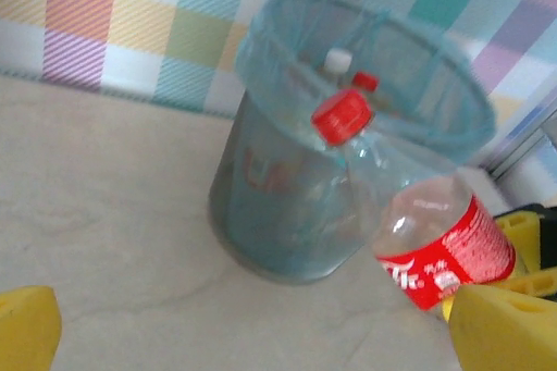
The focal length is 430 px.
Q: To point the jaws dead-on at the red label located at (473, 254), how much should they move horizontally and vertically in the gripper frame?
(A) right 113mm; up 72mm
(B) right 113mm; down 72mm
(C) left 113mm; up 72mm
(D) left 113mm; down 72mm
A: (B) right 113mm; down 72mm
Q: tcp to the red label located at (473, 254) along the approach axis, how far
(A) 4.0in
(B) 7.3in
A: (A) 4.0in
